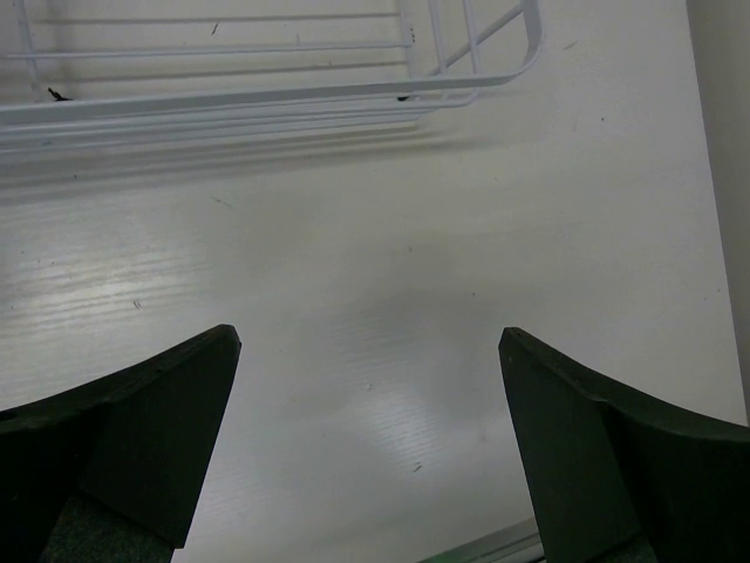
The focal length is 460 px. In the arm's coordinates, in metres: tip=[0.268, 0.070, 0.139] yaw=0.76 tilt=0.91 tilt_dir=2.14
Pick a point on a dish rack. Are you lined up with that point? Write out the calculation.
Dish rack: pixel (155, 75)
Spot straight below the gripper: (326, 314)
Error right in the image ≈ -0.095 m
Error up in the image ≈ 0.132 m
Image right, in the arm's axes = (cos(yaw), sin(yaw)) = (cos(0.76), sin(0.76)) = (0.725, 0.689)
Image up, in the arm's axes = (-sin(yaw), cos(yaw)) = (-0.689, 0.725)
Move = error right × image right + error up × image up = -0.095 × (0.725, 0.689) + 0.132 × (-0.689, 0.725) = (-0.160, 0.030) m
New position = tip + move = (0.268, 0.070) + (-0.160, 0.030) = (0.108, 0.100) m
Distance to move = √((-0.160)² + 0.030²) = 0.163 m
Lined up (within 0.02 m)? 0.163 ≥ 0.02, so no
